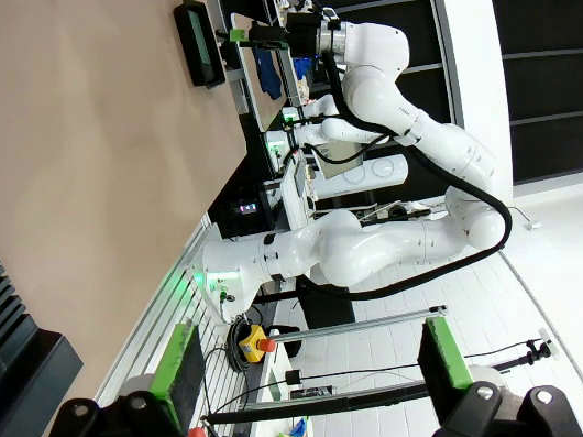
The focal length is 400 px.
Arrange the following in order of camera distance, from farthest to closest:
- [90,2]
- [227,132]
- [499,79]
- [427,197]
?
1. [427,197]
2. [499,79]
3. [227,132]
4. [90,2]

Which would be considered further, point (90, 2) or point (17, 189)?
point (90, 2)

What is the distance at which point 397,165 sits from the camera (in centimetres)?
430.3

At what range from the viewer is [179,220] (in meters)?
0.57

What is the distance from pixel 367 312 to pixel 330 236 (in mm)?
2917

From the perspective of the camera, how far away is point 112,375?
1.748ft

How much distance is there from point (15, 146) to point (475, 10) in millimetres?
4877

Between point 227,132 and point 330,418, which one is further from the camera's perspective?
point 330,418

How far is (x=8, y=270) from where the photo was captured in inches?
9.67

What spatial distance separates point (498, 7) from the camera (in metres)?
3.91

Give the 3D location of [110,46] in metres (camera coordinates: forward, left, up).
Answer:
(0.439, 0.232, 0.216)

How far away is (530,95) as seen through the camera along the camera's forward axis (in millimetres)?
4312

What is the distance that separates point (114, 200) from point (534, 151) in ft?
18.06

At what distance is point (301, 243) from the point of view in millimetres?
920

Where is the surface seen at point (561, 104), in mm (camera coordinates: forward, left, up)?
(4309, -3588, 1541)

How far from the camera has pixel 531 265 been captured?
3.46m

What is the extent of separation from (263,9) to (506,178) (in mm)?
3671

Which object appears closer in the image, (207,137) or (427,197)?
(207,137)

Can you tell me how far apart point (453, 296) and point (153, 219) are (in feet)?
11.60

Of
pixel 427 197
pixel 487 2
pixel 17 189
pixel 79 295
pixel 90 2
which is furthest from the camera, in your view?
pixel 427 197

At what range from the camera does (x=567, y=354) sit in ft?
7.63

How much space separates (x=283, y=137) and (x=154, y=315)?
1.48 meters

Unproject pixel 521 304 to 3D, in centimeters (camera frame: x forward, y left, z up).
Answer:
(304.8, -202.1, -76.3)
